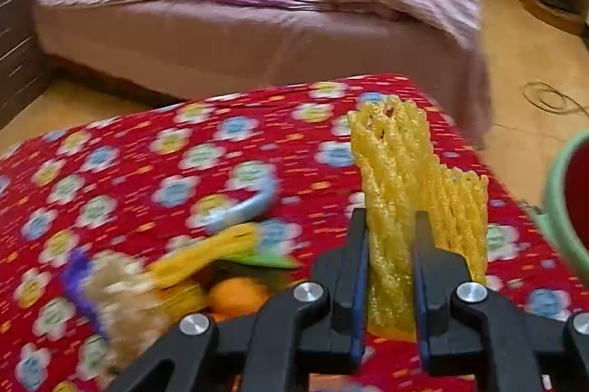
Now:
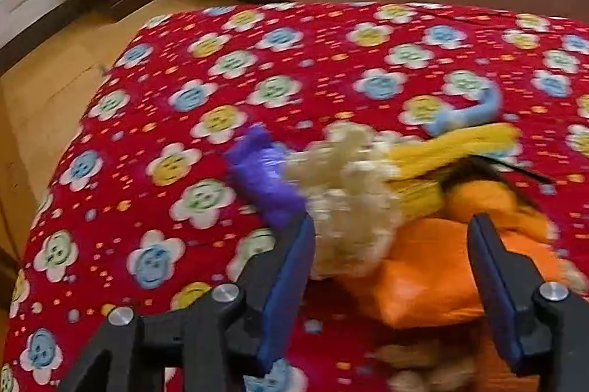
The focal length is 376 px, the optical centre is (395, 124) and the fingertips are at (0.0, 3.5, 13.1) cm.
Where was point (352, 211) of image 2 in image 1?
[121, 321]
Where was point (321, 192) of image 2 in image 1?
[104, 308]
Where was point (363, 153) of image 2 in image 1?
[122, 275]
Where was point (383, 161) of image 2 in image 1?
[140, 278]
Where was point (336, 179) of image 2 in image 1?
[110, 297]
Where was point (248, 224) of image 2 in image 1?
[84, 332]
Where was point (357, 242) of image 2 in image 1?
[134, 343]
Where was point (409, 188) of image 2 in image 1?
[175, 293]
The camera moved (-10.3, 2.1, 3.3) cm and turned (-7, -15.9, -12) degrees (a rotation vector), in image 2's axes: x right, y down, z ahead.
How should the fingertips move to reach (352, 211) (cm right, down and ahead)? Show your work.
Match in image 1: (121, 321)
Lens distortion: too large to triangulate
Estimated depth ≈ 16.1 cm
Right of the camera = (x - centre x) × depth / focal length = (352 - 395) × 16.1 / 376 = -1.8 cm
Down from the camera = (y - centre y) × depth / focal length = (211 - 124) × 16.1 / 376 = 3.7 cm
Offset = (right, down, depth) - fingertips = (-1.8, 3.7, 16.1) - (0.0, 3.5, 13.1) = (-1.8, 0.2, 3.0) cm
Would closing now pinch that exact spot? no
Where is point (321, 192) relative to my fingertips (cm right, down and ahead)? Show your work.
Match in image 1: (104, 308)
Lens distortion: too large to triangulate
Estimated depth ≈ 17.1 cm
Right of the camera ≈ -3.5 cm
Down from the camera ≈ 3.2 cm
Offset = (right, down, depth) - fingertips = (-3.5, 3.2, 17.1) - (0.0, 3.5, 13.1) = (-3.5, -0.3, 4.0) cm
Would closing now pinch that exact spot? no
